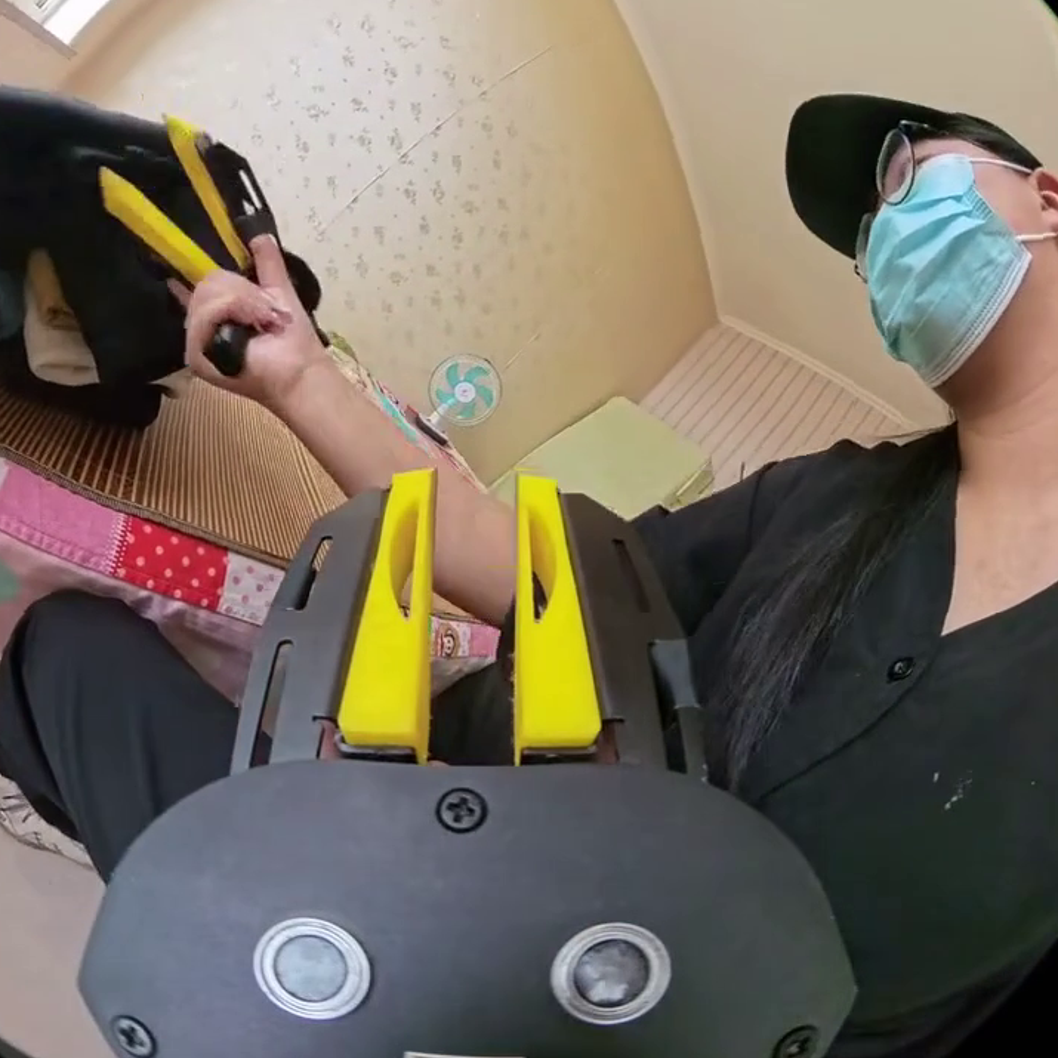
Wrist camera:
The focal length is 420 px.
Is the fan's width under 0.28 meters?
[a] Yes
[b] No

[b]

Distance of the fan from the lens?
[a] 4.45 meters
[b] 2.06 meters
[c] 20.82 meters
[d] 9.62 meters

[b]

